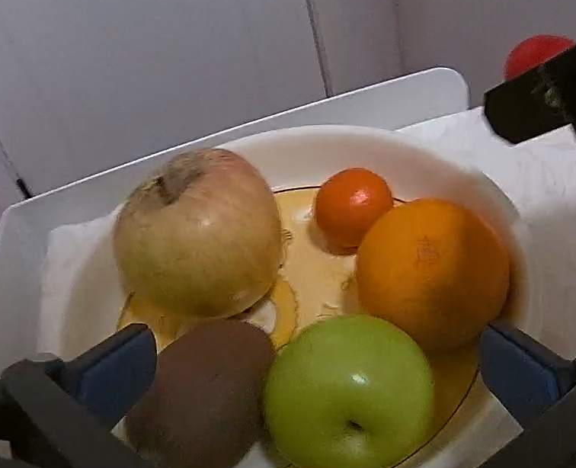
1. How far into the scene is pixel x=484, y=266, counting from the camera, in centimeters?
Roughly 19.0cm.
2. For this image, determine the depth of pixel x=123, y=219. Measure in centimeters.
Roughly 22.5cm.
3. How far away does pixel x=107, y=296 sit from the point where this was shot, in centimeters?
Roughly 25.5cm.
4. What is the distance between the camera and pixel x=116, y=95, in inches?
Roughly 45.9in.
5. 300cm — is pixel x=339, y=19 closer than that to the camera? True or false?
True.
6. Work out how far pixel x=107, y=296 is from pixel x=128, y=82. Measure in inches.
Roughly 39.2in.
